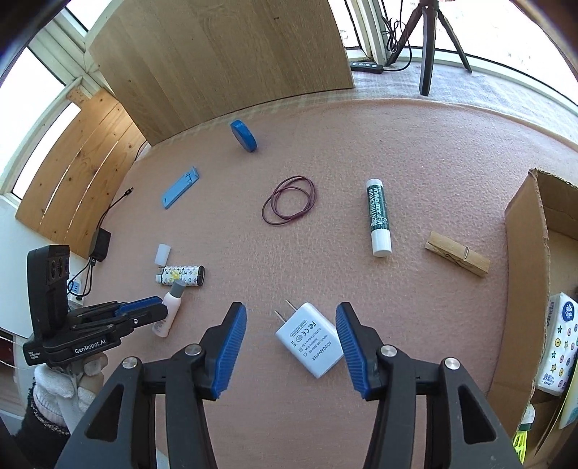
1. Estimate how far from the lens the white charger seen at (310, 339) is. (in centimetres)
I'd estimate 14.6 centimetres.
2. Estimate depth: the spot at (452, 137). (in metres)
Looks like 0.182 metres.
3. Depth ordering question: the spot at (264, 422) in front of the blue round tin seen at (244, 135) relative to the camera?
Yes
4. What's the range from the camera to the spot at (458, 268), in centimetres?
It's roughly 14.1 centimetres from the lens.
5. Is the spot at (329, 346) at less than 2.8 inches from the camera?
No
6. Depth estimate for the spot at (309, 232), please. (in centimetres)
20.4 centimetres.
